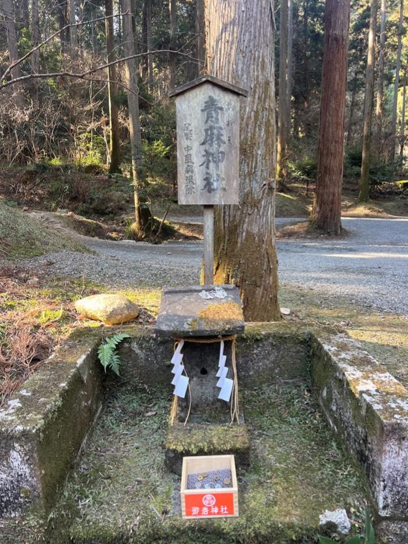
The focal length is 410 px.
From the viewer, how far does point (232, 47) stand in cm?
329

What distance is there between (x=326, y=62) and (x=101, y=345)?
34.0 ft

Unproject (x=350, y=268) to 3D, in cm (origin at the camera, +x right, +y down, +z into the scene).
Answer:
(277, -7, 772)

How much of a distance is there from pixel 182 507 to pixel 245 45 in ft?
10.6

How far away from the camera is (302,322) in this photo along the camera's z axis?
3042mm

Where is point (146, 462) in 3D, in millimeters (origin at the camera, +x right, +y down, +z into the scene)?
(-313, 1038, 2219)

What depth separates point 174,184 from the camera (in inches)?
533

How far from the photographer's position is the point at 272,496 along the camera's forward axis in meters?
1.96

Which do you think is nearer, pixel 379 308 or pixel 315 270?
pixel 379 308

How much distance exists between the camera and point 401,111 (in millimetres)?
34200

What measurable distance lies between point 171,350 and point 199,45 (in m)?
15.3

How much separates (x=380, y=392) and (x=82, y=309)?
2.45 meters

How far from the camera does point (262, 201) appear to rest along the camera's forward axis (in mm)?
3410

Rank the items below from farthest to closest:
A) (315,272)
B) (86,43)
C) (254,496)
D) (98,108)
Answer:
(86,43), (98,108), (315,272), (254,496)

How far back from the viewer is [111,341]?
2.71m

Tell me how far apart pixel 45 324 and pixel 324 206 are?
993cm

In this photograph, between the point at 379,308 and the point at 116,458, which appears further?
the point at 379,308

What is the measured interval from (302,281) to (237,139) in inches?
166

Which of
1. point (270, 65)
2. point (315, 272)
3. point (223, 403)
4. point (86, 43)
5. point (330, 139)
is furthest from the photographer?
point (86, 43)

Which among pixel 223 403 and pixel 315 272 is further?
pixel 315 272

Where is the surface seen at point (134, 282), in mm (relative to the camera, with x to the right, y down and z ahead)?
(-883, 133, 5204)

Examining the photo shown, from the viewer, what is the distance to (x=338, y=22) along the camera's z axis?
991 centimetres

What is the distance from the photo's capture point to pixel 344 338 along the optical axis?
272cm
